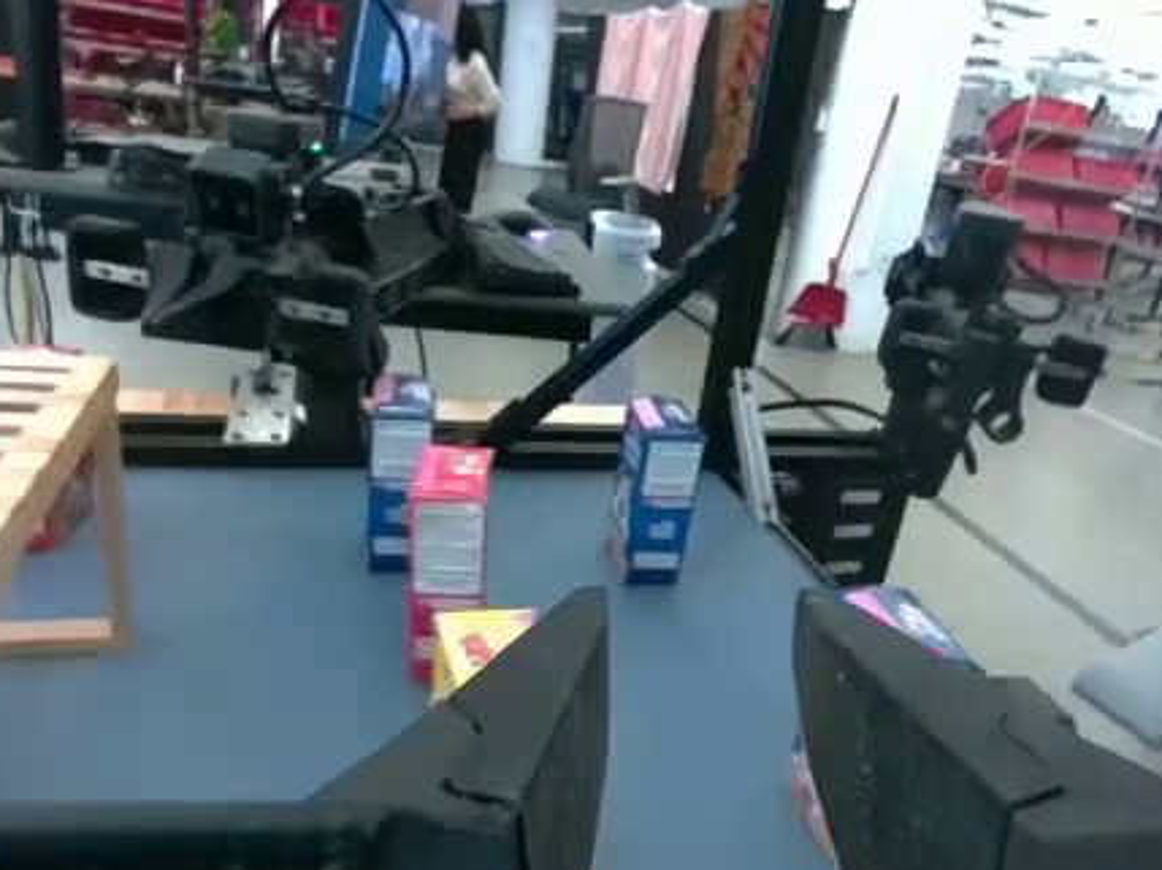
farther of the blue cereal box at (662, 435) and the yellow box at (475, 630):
the blue cereal box
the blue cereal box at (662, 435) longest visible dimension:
0.135 m
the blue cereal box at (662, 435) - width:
0.060 m
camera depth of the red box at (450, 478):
0.474 m
